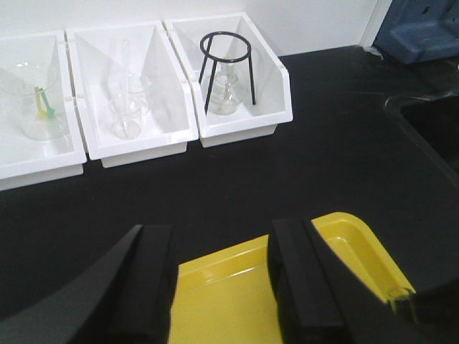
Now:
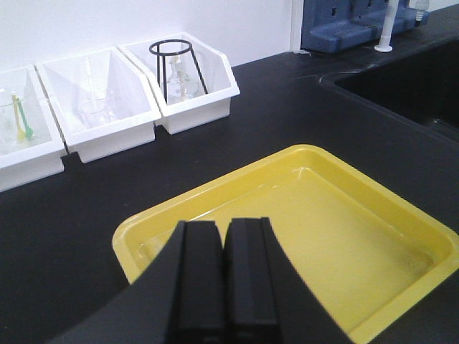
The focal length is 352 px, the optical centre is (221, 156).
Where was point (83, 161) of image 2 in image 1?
[105, 167]
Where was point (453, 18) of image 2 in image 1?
out of view
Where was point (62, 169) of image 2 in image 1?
[80, 173]
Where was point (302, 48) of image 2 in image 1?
[374, 45]
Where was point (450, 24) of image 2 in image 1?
out of view
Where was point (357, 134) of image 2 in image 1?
[411, 201]
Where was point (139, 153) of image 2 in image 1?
[166, 168]
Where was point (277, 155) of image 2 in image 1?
[317, 224]
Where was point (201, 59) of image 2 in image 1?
[257, 59]
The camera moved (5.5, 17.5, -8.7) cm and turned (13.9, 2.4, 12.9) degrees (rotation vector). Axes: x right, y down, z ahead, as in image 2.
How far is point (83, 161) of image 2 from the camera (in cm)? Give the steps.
Same point in image 1: (105, 167)
Lens distortion: small
Without the rotation = (105, 167) rotated by (-13.9, -2.4, -12.9) degrees = (98, 285)
Disparity in y = 285 - 161 = 124 px
Pixels from centre = 285 - 156 = 129 px
Depth = (focal length * move down - pixels from centre * move ahead) / disparity = (352 * 17.5 - 129 * (-8.7)) / 124 = (6160 - (-1122.3)) / 124 = 7282.3 / 124 = 58.7 cm
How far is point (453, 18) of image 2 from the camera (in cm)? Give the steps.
Same point in image 1: out of view, so can't triangulate
Depth by eye ~ 110.2 cm
